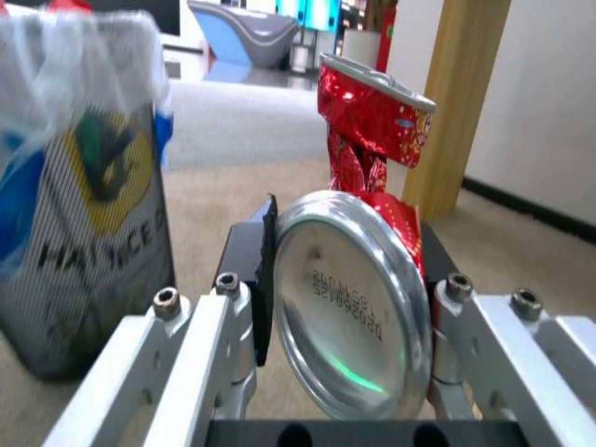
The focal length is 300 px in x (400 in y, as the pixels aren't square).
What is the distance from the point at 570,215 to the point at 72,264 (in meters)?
1.53

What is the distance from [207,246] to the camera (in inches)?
26.29

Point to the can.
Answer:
(357, 267)

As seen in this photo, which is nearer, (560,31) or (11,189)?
(11,189)

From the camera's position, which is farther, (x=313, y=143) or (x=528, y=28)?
(x=313, y=143)

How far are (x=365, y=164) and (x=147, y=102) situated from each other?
0.981 ft

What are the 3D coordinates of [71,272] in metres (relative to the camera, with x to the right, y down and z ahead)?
(-0.250, 0.040, 0.327)

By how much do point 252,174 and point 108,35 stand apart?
2.609ft

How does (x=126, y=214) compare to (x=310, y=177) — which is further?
(x=310, y=177)

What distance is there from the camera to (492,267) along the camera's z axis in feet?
2.66

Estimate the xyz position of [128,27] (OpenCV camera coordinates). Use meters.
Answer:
(-0.166, -0.141, 0.288)

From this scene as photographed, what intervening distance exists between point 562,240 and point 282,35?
6817 mm

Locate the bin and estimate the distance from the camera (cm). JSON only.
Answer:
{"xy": [87, 205], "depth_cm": 31.2}

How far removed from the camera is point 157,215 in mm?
389

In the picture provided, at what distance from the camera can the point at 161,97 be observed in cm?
34.3

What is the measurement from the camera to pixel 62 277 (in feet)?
1.06

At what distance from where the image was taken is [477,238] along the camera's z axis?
962 millimetres

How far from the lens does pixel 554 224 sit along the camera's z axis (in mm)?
1184

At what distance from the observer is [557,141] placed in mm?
1167
